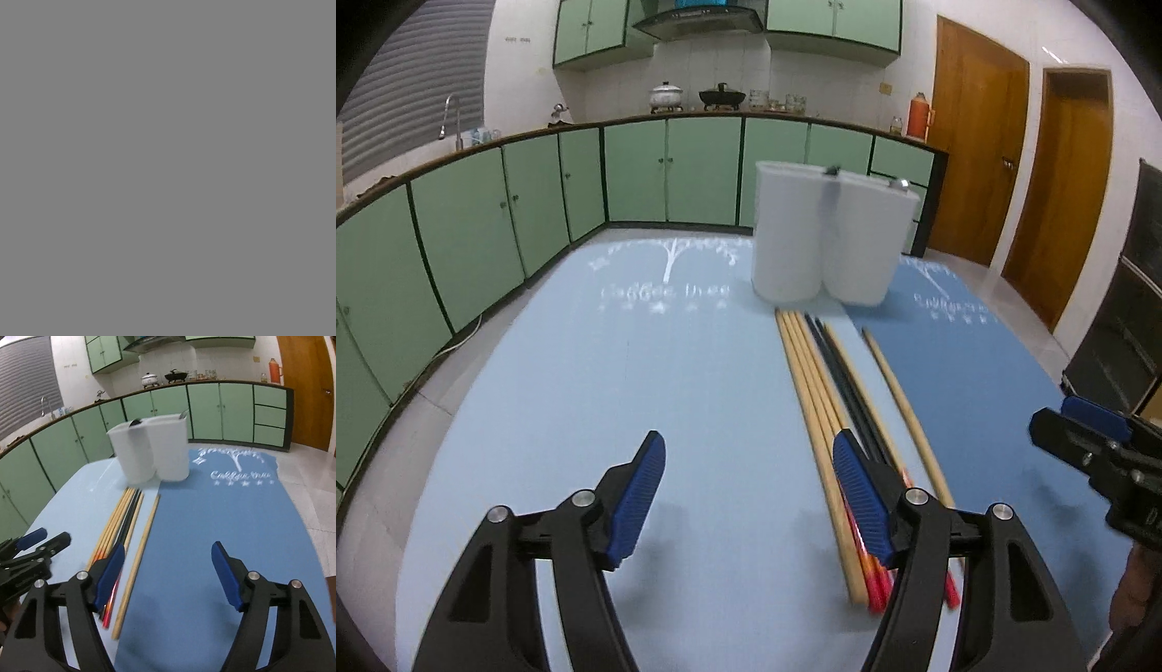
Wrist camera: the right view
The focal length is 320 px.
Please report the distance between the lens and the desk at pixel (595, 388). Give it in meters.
approximately 0.196m
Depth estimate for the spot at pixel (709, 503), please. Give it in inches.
approximately 5.7in
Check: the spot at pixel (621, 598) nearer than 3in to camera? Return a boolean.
false
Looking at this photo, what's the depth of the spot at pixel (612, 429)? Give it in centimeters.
approximately 17.3cm
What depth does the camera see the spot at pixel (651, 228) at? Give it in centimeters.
approximately 193.4cm
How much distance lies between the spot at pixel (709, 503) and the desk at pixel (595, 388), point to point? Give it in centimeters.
approximately 11.1cm
